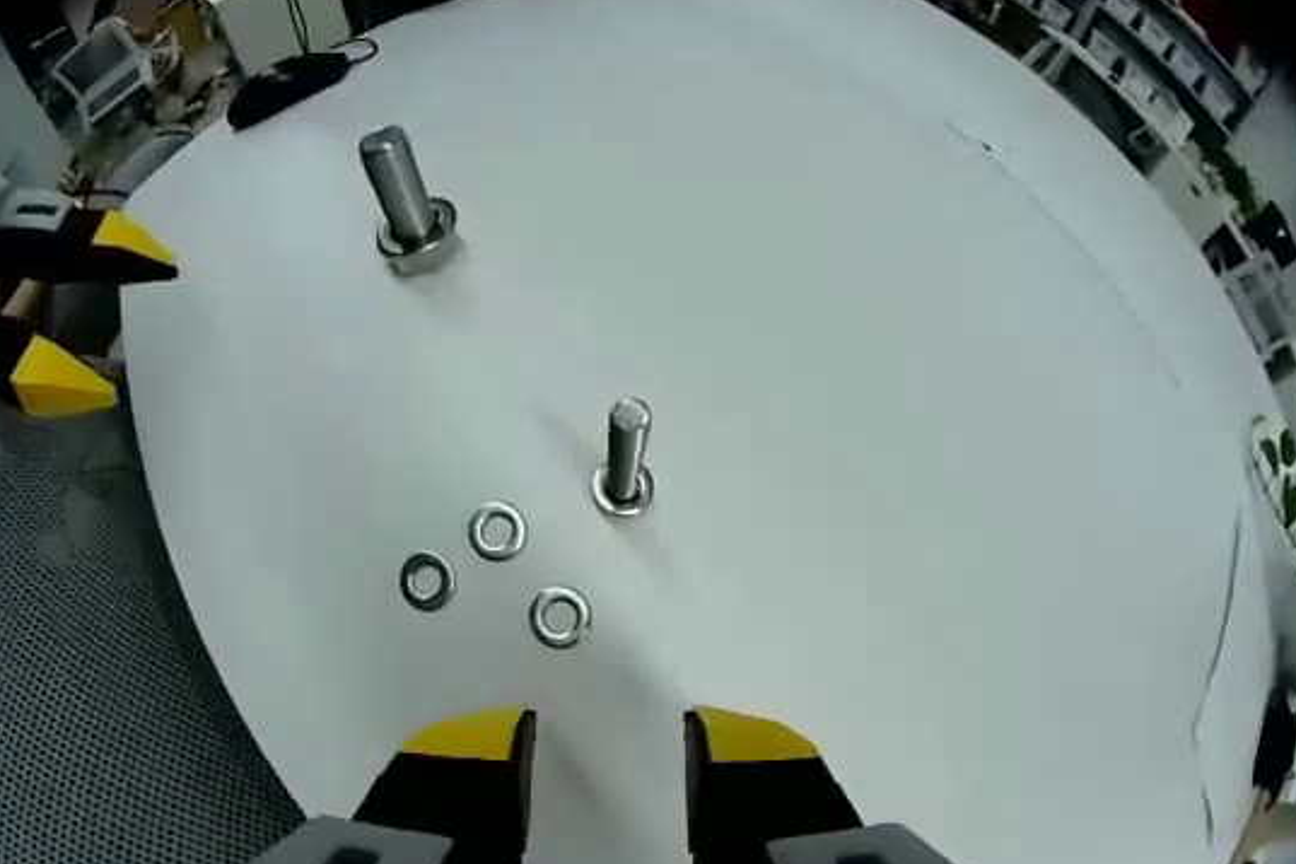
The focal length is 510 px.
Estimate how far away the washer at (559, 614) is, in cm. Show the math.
Physical size: about 2.0 cm
Endpoints: (559, 587), (559, 648)
Apparent size = 648 - 587 = 61 px
Depth = focal length * physical size / apparent size = 510 * 2.0 / 61 = 16.7 cm
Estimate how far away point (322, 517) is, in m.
0.172
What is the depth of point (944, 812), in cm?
13.2
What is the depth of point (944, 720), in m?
0.143
